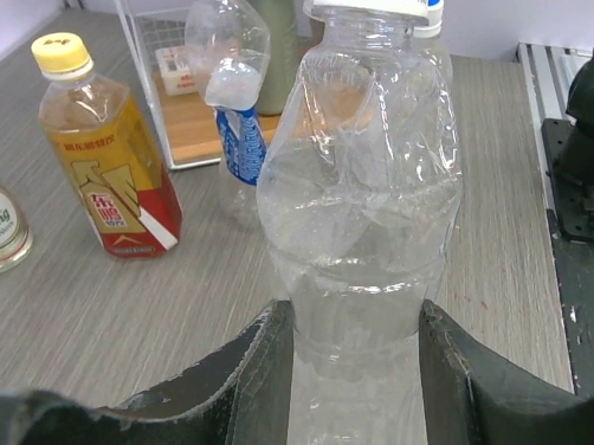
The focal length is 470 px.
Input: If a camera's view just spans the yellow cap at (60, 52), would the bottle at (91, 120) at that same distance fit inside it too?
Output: no
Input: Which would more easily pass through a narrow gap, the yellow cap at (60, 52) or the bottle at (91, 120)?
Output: the yellow cap
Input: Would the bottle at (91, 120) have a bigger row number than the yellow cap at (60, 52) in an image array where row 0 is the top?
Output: yes
